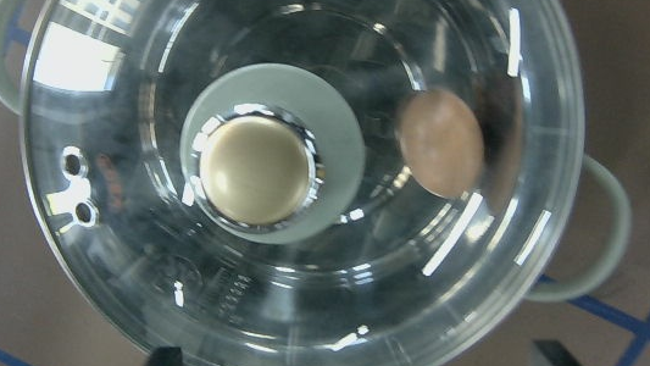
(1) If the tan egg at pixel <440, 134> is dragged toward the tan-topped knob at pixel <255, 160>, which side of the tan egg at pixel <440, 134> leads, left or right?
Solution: left
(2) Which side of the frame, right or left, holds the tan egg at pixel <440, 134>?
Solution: right
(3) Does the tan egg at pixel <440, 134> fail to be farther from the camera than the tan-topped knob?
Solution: no
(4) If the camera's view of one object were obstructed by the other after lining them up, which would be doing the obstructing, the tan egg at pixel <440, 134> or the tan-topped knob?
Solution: the tan-topped knob
